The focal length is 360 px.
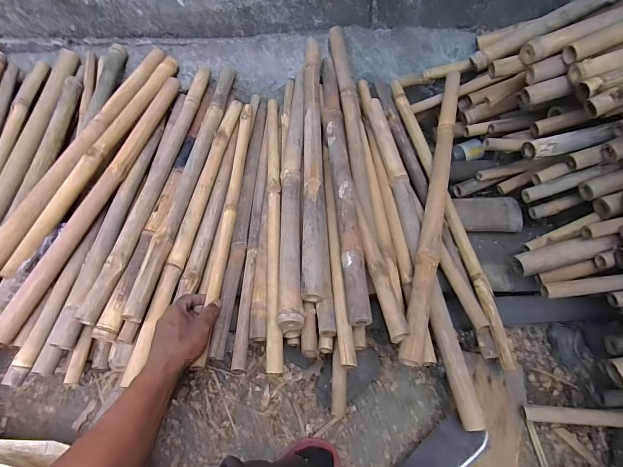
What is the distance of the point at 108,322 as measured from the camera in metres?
0.59

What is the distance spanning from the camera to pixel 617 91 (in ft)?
1.89

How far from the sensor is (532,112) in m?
0.75

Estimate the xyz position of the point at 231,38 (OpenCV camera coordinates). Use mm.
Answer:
(-201, -487, 899)

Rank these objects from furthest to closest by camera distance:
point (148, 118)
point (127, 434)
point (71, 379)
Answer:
point (148, 118) > point (71, 379) > point (127, 434)

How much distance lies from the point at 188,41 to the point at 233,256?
589mm

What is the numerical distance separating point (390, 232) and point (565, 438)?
43.5cm

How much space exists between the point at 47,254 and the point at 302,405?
1.735ft

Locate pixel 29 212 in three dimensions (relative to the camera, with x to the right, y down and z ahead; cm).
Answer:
(-51.6, -3.7, 64.6)

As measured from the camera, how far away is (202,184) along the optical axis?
2.407 feet

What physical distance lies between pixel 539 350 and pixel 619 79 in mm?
467

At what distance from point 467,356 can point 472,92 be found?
558mm

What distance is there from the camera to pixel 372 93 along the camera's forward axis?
84.2cm

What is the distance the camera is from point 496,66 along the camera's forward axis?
68.9 centimetres

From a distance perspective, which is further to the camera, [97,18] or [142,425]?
[97,18]

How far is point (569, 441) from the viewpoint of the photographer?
60.1 cm

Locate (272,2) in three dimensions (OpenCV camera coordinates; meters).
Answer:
(-0.089, -0.524, 0.820)

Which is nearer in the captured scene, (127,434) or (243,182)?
(127,434)

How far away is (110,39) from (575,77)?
3.351ft

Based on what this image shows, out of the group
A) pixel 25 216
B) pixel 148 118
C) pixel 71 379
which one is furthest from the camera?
pixel 148 118

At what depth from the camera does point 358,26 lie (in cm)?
86.2

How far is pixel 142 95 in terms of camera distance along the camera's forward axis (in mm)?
807
